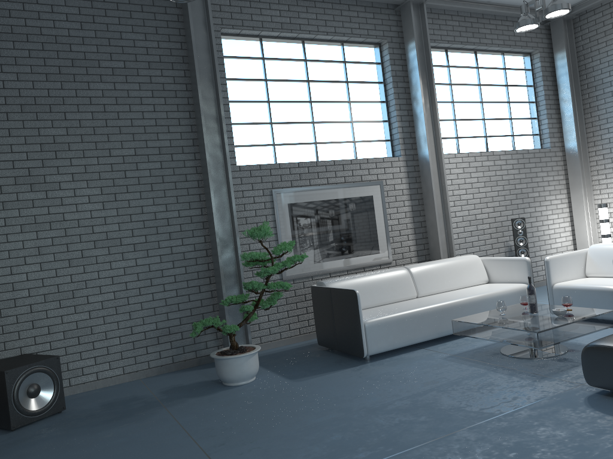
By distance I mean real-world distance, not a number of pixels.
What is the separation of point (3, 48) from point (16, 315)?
238 cm

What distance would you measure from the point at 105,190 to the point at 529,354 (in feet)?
13.3

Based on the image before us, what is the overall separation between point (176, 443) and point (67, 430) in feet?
3.44

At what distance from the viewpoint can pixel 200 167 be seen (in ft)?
18.1

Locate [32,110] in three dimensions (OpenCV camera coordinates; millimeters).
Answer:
(-2490, -1078, 4815)

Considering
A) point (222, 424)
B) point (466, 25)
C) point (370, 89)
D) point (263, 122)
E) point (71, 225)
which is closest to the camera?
point (222, 424)

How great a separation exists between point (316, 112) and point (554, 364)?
3.82 metres

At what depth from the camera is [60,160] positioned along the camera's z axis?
16.1 feet

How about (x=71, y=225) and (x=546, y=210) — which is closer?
(x=71, y=225)

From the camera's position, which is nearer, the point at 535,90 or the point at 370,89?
the point at 370,89

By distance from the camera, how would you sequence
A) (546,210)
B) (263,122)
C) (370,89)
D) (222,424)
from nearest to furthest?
(222,424) < (263,122) < (370,89) < (546,210)

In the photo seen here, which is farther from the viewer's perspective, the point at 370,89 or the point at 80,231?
the point at 370,89

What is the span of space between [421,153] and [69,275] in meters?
4.24

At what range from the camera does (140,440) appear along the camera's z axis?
11.4ft

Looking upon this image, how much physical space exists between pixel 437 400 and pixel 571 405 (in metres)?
0.81

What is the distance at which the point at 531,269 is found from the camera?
5662 mm

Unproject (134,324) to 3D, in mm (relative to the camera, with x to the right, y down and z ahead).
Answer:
(-1655, 921, 5122)

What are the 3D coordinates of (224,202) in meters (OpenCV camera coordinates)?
(-0.83, -0.28, 5.37)

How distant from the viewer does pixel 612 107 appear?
7.58 m

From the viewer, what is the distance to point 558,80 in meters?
7.93

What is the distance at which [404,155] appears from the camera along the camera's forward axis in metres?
6.71

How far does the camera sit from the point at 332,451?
116 inches

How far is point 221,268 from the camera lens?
5.23 metres
